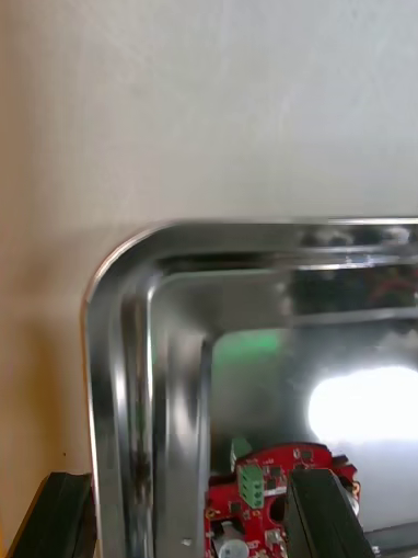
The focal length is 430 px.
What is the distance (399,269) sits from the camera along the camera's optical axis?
215 millimetres

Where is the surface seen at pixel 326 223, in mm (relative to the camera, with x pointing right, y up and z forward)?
(45, 21, 165)

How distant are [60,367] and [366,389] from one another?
0.16 m

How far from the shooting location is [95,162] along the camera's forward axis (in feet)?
0.56

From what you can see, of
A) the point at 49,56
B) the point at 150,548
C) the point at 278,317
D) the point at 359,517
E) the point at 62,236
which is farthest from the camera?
the point at 359,517

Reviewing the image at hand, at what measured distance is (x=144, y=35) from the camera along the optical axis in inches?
6.30

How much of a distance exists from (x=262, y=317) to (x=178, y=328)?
40 millimetres

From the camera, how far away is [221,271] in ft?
0.64

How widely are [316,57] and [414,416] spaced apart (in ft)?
0.65

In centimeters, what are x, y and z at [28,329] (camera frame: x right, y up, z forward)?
(-7.8, -2.2, 18.4)

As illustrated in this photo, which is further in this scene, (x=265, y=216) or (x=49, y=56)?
(x=265, y=216)

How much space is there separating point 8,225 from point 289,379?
5.93 inches

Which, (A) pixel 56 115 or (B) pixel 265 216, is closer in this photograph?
(A) pixel 56 115

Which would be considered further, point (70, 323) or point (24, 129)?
point (70, 323)

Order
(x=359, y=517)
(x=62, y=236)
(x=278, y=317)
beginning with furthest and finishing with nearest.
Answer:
1. (x=359, y=517)
2. (x=278, y=317)
3. (x=62, y=236)

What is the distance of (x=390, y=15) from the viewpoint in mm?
178

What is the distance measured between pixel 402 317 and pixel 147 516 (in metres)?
0.17

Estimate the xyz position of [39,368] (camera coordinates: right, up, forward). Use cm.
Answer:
(-7.6, -4.1, 19.1)

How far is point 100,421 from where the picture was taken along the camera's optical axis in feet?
0.55

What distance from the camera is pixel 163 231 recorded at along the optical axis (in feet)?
0.50

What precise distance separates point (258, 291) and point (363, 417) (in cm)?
10.3

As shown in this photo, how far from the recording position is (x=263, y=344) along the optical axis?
0.21 metres

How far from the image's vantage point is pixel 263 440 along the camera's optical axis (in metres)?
0.23
